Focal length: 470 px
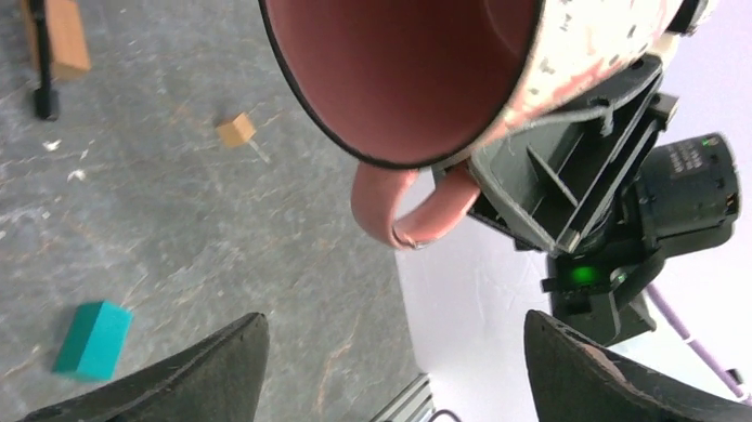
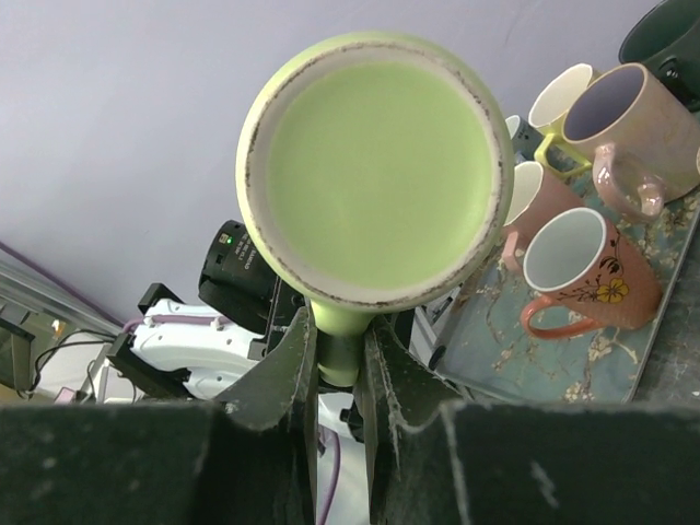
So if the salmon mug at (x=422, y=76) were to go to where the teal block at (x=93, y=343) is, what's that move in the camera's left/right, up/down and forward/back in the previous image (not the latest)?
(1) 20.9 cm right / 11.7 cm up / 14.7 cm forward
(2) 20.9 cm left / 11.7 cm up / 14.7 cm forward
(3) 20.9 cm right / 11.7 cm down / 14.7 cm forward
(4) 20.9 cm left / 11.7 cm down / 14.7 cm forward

(4) 20.9 cm left / 11.7 cm down / 14.7 cm forward

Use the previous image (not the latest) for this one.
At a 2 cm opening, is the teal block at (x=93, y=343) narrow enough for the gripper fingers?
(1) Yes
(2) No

(2) No

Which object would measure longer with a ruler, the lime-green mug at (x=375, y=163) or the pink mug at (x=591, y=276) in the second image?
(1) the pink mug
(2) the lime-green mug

(1) the pink mug

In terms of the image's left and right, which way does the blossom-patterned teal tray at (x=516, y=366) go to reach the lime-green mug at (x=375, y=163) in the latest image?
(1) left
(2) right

(1) left

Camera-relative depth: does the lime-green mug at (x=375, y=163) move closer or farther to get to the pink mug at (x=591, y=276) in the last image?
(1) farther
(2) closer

(1) farther

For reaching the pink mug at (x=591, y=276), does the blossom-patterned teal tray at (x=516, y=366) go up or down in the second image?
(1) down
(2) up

(2) up

